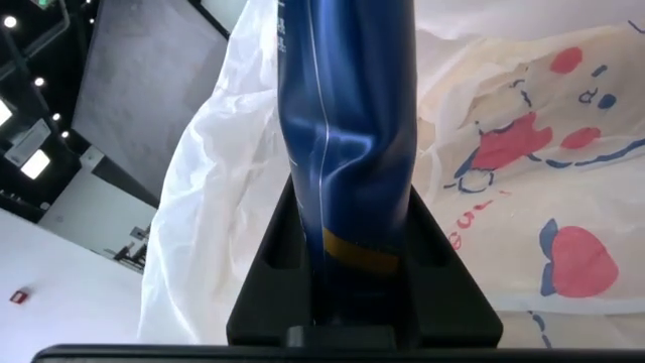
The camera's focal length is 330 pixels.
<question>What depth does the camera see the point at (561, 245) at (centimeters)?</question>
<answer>I'd say 13.8 centimeters.</answer>
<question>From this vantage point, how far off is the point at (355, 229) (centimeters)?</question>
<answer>The depth is 6.8 centimeters.</answer>
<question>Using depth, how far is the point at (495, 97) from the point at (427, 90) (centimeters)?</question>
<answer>roughly 5.3 centimeters</answer>
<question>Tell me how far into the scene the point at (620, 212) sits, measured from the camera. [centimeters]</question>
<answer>That's 12.5 centimeters.</answer>
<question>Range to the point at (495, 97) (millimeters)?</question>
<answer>Its depth is about 220 millimeters.</answer>
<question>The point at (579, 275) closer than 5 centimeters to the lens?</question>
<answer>nope</answer>
